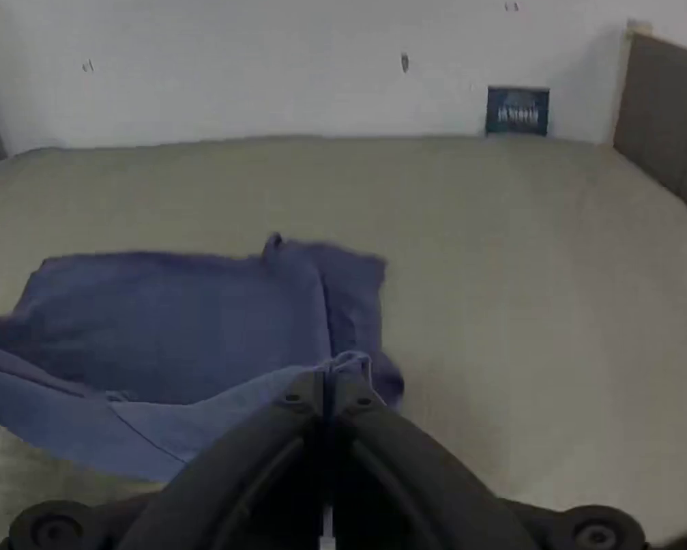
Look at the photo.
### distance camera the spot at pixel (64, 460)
~12.4 in

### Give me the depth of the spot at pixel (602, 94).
~32.0 in

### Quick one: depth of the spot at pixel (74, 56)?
~35.0 in

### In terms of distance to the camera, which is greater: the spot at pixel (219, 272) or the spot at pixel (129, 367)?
the spot at pixel (219, 272)

